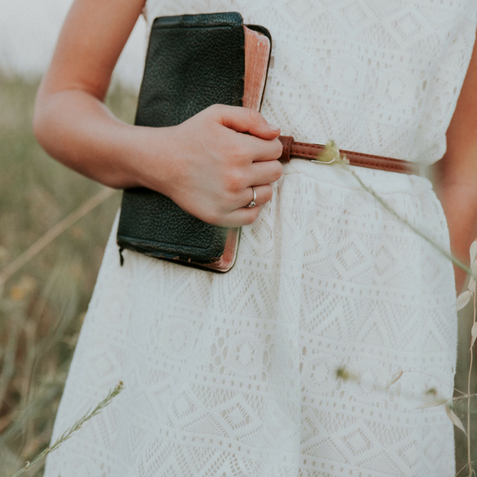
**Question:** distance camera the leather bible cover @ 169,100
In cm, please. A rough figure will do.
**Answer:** 47 cm

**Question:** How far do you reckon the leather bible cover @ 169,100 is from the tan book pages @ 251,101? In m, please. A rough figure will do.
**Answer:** 0.07 m

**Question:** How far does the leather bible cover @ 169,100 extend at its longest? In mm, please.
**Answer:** 184 mm

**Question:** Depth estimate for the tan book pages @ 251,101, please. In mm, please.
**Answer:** 435 mm

